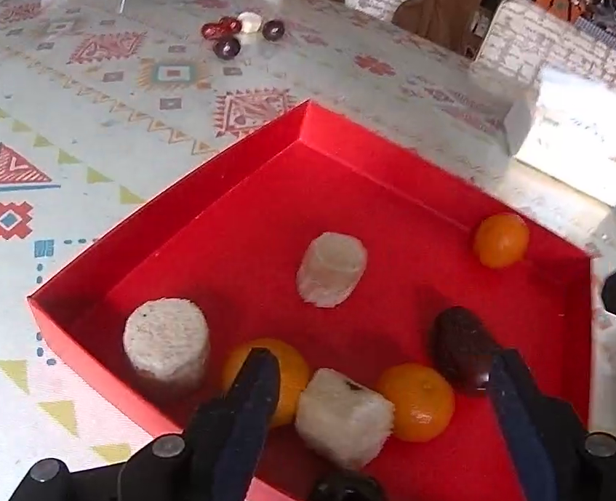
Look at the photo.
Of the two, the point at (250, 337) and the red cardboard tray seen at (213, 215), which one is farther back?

The red cardboard tray seen at (213, 215).

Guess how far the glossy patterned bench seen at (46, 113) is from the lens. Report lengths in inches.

11.4 inches.

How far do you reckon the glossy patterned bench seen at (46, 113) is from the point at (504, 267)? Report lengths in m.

0.352 metres.

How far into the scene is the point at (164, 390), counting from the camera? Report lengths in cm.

16.2 centimetres.

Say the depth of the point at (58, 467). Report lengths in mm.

75 millimetres.

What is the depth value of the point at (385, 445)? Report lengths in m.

0.181 metres.

